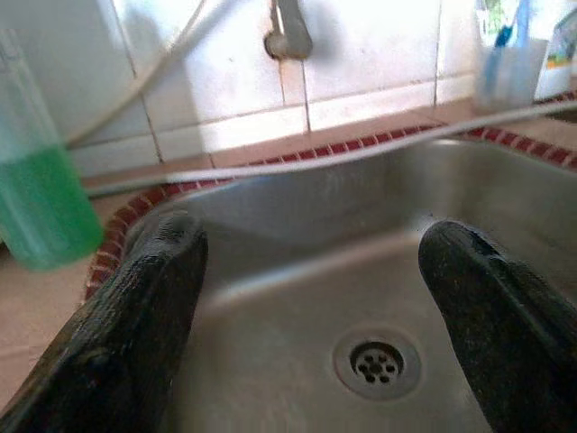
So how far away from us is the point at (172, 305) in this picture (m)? approximately 0.075 meters
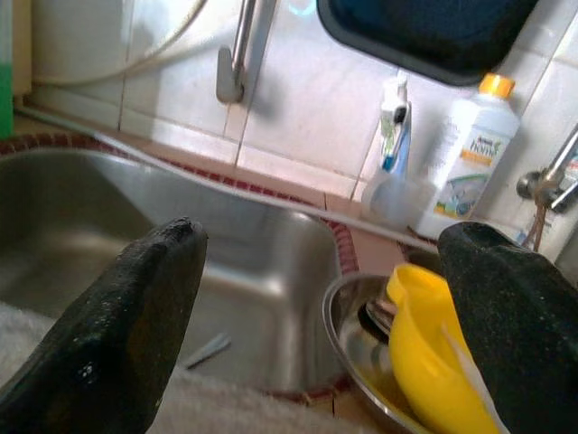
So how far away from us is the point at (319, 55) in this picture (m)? approximately 0.500 meters
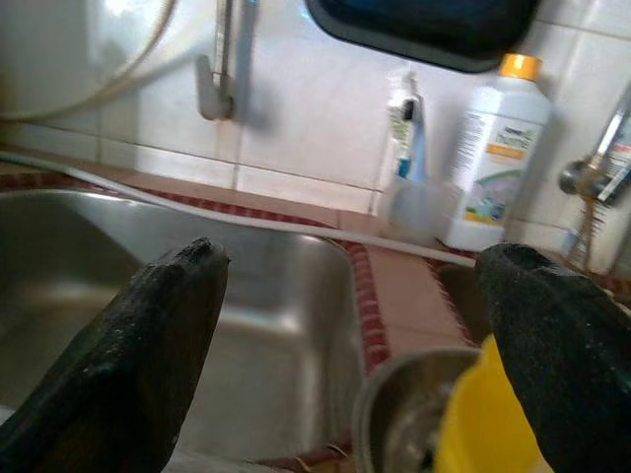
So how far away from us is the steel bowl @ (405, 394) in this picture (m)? approximately 0.197 meters
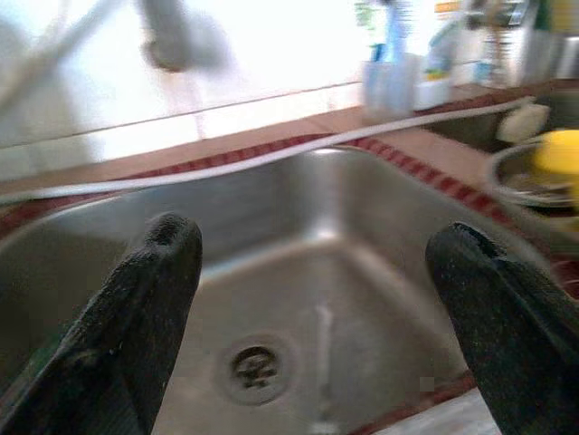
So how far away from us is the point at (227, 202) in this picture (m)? approximately 0.423 meters
